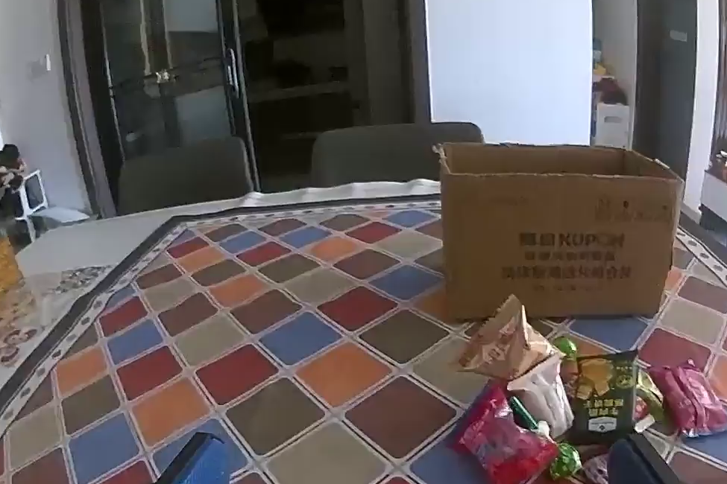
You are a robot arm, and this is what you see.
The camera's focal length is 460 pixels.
### If both sat the same distance from one lamp, which of the pale snack packet @ <504, 350> or the cardboard box @ <566, 228> would cast the larger shadow?
the cardboard box

### Suppose the cardboard box @ <566, 228> gets the label 'smaller item' and the pale snack packet @ <504, 350> gets 'larger item'. Is that labeling mistaken?
yes

